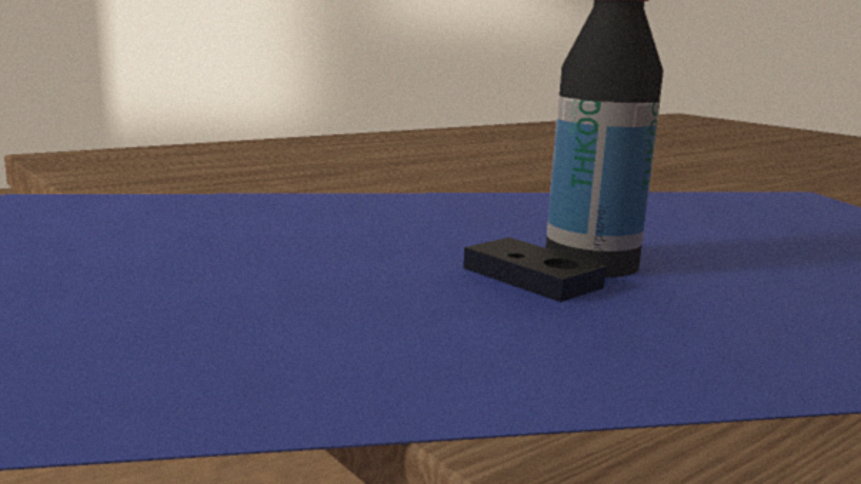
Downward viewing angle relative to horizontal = 16°
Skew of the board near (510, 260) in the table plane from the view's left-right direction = 47°
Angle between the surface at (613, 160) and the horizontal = 90°
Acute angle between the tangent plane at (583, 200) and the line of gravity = 0°
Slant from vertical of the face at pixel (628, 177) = 0°
